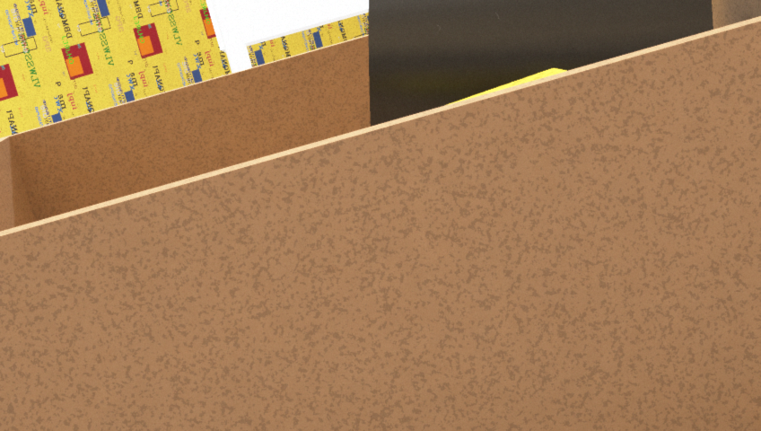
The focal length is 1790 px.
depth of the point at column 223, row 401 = 12 inches
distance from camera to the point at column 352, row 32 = 203 inches
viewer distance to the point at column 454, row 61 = 20 inches
